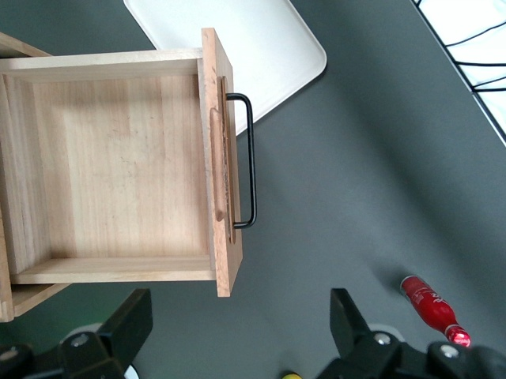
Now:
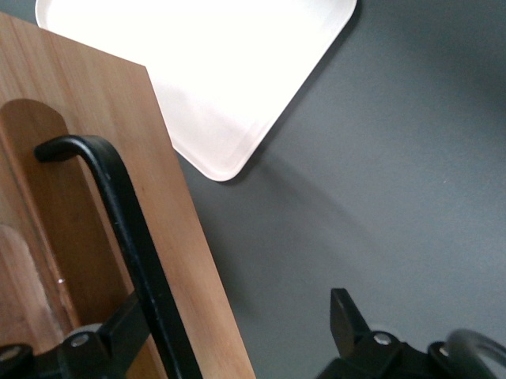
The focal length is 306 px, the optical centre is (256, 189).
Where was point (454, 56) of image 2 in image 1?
[360, 110]
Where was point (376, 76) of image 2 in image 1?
[324, 107]
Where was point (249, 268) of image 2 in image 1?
hidden
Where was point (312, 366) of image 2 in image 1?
[246, 262]
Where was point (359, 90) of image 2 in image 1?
[314, 112]
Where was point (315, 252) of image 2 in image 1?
[267, 193]
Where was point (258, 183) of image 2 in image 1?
[245, 146]
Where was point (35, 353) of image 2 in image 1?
on the gripper
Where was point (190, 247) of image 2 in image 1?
[236, 153]
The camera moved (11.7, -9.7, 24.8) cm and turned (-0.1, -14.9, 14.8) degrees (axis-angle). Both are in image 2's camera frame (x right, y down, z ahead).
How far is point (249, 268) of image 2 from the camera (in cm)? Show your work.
Match in image 1: hidden, so can't triangulate
Depth by eye ≈ 40.5 cm
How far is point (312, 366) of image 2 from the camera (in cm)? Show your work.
Match in image 1: (246, 262)
Lens distortion: small
With the camera's turn undone = (246, 262) rotated by (0.1, 14.9, -14.8) degrees = (346, 254)
Disparity in y = 254 − 366 = -112 px
Pixels from centre = 254 − 189 = 65 px
Depth = (focal length × move down − pixels from centre × move ahead) ÷ disparity = (306 × (-9.7) − 65 × 24.8) ÷ (-112) = (-2968.2 − 1612) ÷ (-112) = -4580.2 ÷ (-112) = 40.9 cm
